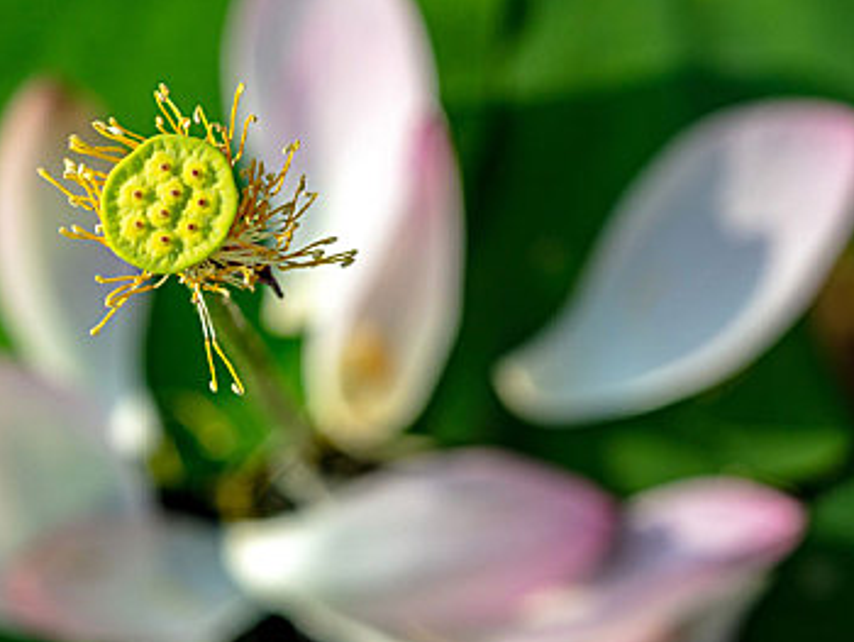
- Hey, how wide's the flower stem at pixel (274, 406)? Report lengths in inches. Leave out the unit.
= 0.3
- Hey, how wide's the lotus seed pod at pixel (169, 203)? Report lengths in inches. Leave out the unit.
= 1.1
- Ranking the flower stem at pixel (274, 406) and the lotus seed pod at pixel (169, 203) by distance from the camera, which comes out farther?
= flower stem
